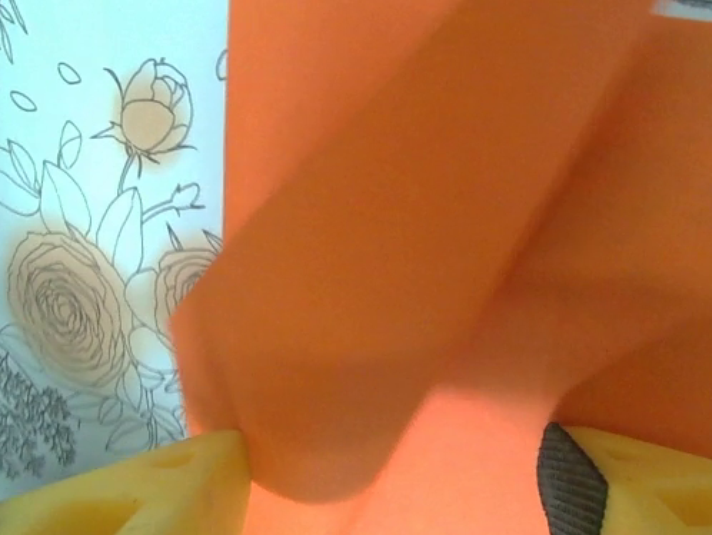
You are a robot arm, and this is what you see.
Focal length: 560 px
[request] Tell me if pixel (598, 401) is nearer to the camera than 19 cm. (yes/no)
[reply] Yes.
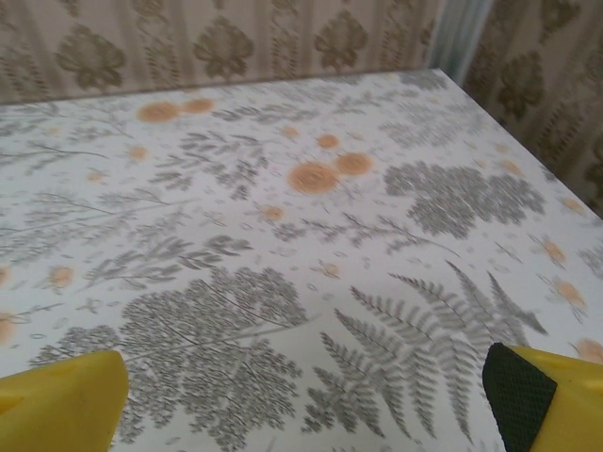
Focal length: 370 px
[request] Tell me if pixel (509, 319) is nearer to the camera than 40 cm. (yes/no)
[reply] Yes.
